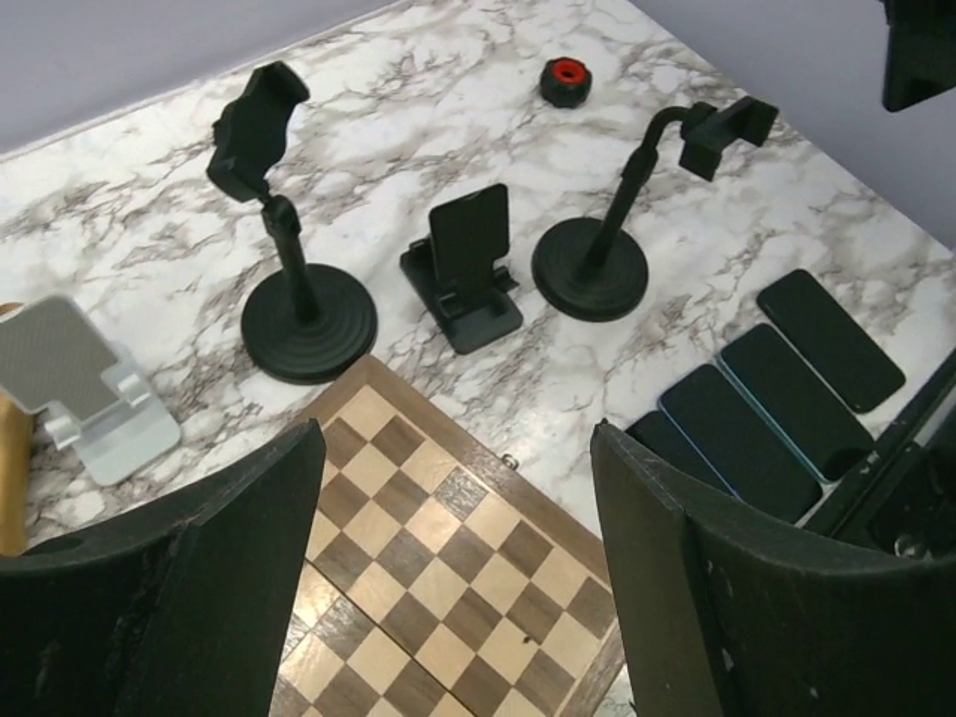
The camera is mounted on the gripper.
sensor-to-red-and-black knob distance - 0.646 metres
the red-and-black knob_width - 0.055 metres
depth to the black phone stand at <450, 268> - 0.464 metres
